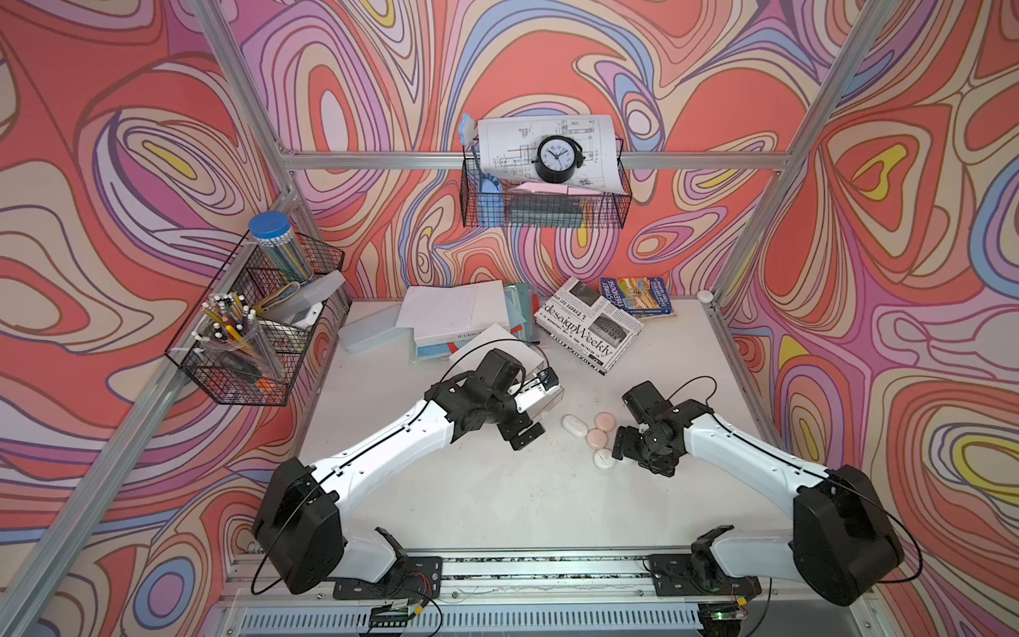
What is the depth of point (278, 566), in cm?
42.5
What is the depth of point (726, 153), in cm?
92.4
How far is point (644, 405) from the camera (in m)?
0.709
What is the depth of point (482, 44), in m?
0.769
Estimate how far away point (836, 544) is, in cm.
41.5
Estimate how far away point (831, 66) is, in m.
0.779
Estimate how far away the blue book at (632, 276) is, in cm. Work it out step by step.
Edge pixels: (602, 277), (663, 276)
Physical size ≈ 18.9 cm
Size in the image = √((663 − 602)² + (277 − 276)²) = 61 px
Focal length ≈ 390 px
Distance = focal length × physical size ÷ size in the image = 390 × 18.9 ÷ 61 = 120.8 cm
